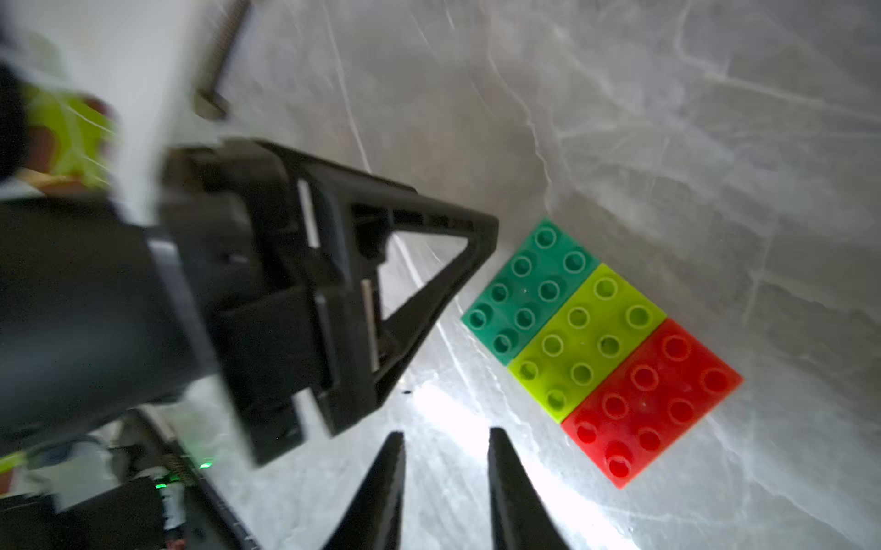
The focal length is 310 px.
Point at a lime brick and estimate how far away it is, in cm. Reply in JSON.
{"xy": [604, 321], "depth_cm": 13.3}
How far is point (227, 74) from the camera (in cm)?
30.5
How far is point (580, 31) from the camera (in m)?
0.181
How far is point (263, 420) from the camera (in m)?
0.076
